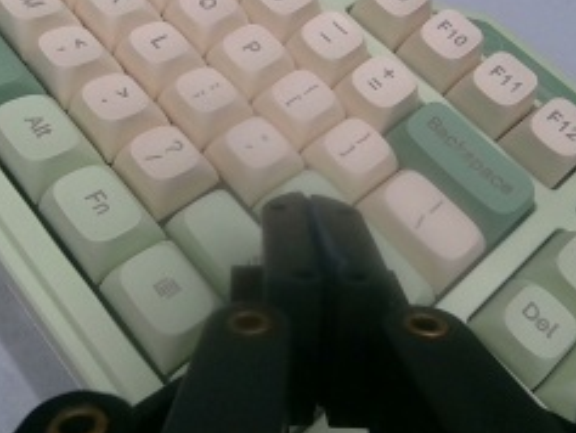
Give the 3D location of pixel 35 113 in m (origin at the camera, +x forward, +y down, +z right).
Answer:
(0.114, -0.023, -0.056)

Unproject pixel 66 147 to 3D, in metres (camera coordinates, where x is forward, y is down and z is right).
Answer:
(0.111, -0.015, -0.047)

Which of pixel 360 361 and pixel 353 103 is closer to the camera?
pixel 360 361

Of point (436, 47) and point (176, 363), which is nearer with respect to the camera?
point (176, 363)

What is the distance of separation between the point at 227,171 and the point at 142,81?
0.033 m

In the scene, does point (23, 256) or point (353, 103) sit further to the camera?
point (353, 103)

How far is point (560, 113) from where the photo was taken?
13.7 cm

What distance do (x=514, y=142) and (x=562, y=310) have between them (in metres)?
0.046

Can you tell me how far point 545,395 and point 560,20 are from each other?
0.183m

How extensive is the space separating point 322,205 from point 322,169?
0.031 m

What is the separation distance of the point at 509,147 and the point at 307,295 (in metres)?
0.087

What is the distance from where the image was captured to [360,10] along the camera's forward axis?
0.153 m

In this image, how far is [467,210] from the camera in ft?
0.409

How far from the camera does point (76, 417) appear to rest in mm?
59

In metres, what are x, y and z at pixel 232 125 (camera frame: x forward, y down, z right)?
(0.125, -0.021, -0.013)

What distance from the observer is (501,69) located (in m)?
0.141

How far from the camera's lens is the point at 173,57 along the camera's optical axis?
5.08 inches

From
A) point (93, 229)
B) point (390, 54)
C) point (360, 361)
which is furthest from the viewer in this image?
point (390, 54)

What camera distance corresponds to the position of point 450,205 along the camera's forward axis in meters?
0.122

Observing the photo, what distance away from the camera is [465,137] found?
0.429 feet

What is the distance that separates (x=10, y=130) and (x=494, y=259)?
11.2 centimetres

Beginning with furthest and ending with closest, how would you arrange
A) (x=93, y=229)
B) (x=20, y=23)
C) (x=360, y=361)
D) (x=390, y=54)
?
1. (x=390, y=54)
2. (x=20, y=23)
3. (x=93, y=229)
4. (x=360, y=361)

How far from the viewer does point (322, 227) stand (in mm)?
89
